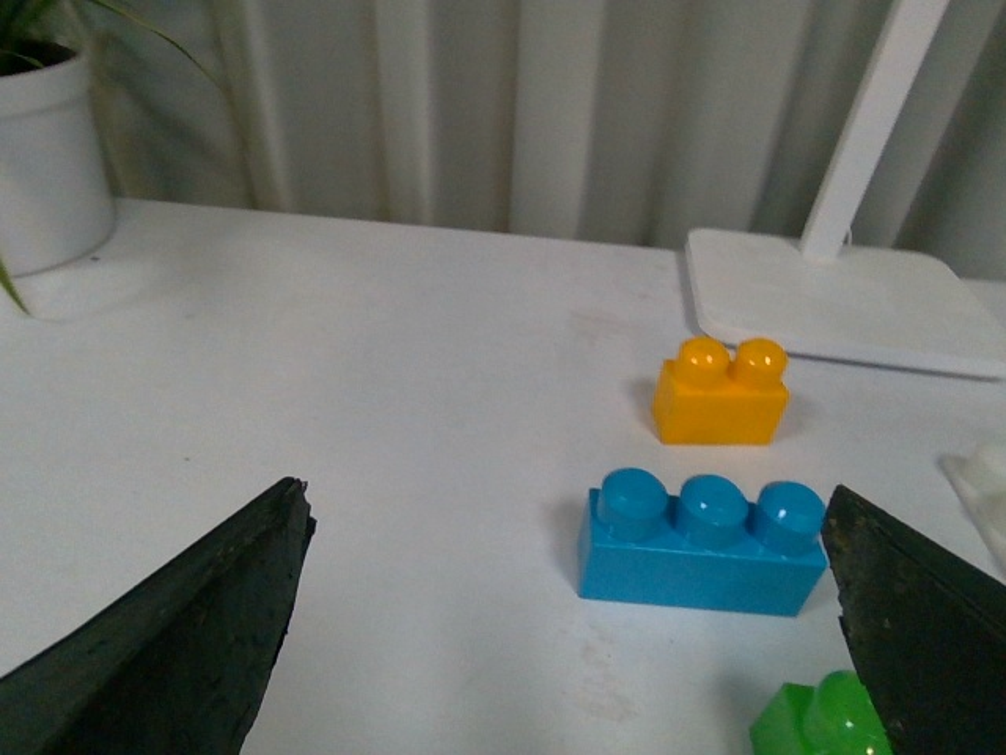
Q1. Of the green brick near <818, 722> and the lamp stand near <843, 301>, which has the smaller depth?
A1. The green brick, by the look of it.

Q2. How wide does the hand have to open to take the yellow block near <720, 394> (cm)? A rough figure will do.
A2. Just about 7cm.

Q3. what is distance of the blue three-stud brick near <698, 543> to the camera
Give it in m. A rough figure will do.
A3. It's about 0.25m away.

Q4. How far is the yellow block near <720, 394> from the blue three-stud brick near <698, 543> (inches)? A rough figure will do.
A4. Approximately 4in.

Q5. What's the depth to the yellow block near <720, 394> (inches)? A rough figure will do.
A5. Around 13in.

